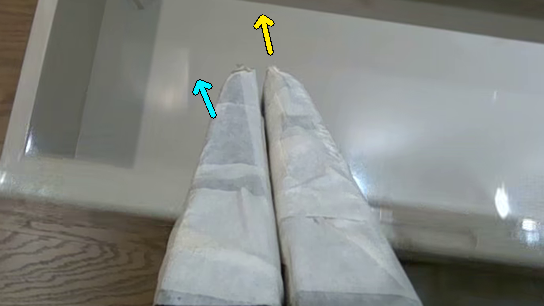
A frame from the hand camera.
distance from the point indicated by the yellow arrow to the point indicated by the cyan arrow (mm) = 106
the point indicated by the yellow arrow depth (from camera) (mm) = 583
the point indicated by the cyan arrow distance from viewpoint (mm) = 558
